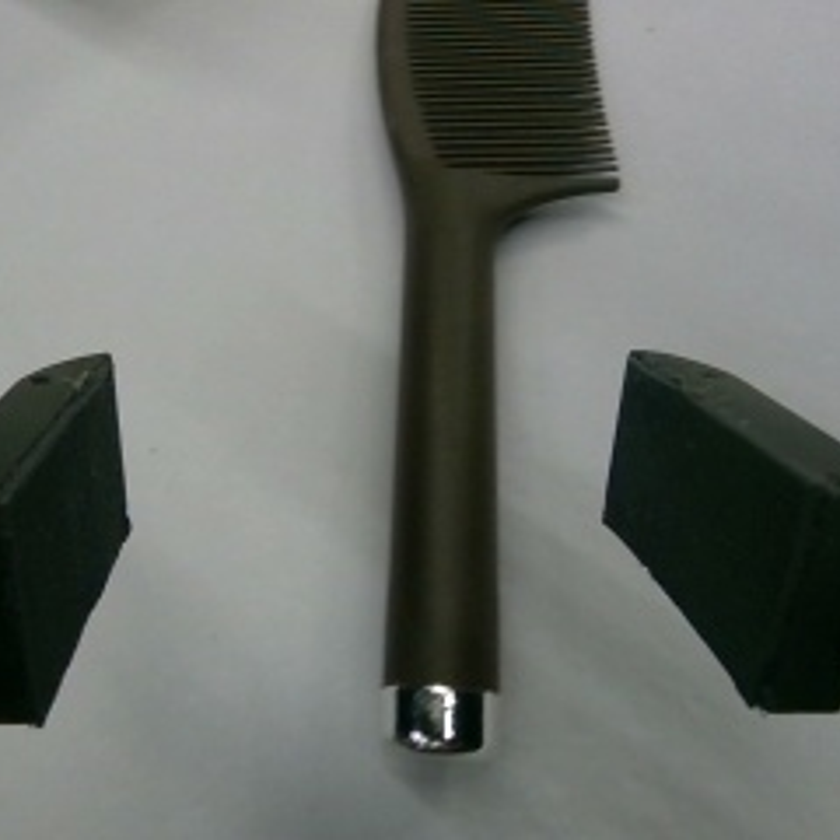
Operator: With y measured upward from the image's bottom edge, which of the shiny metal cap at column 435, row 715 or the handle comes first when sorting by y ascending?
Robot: the shiny metal cap
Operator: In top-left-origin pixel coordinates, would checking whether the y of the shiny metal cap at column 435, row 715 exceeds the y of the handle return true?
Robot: yes
